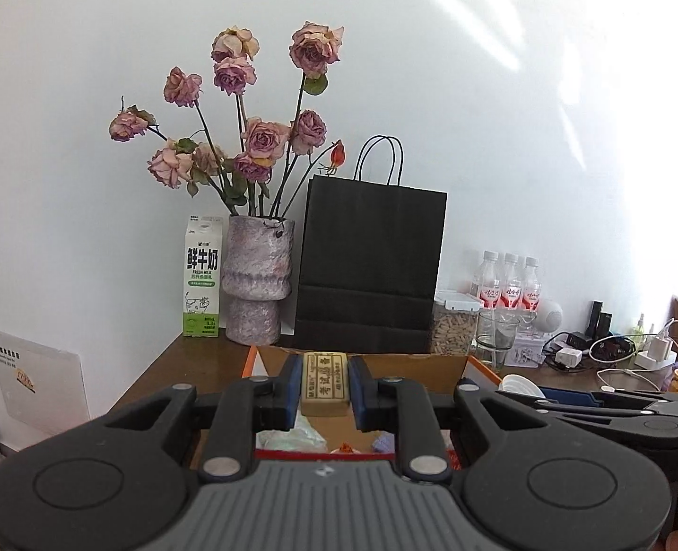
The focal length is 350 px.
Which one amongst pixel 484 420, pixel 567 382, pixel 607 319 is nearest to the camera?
pixel 484 420

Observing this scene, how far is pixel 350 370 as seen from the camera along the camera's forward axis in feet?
0.410

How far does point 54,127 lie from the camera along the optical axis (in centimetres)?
63.9

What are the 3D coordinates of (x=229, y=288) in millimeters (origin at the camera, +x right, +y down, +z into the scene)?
(-202, 24, 633)

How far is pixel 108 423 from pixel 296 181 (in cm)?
67.6

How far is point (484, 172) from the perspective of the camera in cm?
74.8

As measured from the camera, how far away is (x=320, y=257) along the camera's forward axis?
64.3 cm

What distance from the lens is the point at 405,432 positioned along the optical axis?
2.84 inches

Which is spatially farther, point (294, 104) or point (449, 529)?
point (294, 104)

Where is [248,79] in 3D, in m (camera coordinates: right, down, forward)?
(-0.131, -0.290, 0.454)

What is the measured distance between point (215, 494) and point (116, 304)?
0.857 metres

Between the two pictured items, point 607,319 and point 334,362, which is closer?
point 334,362

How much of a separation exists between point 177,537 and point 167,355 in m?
0.593

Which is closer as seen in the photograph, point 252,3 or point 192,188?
point 192,188

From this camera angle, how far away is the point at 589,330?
0.828 meters

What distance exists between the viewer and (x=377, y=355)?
1.638 feet

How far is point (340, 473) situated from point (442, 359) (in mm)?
496

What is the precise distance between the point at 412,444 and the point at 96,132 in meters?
0.927

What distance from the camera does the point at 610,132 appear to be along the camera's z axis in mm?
751

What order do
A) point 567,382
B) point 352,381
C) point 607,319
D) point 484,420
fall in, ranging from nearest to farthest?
point 484,420 < point 352,381 < point 567,382 < point 607,319

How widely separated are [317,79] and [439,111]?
0.374 meters

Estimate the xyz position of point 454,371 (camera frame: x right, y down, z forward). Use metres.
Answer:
(0.184, 0.152, 0.526)

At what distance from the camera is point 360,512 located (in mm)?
47
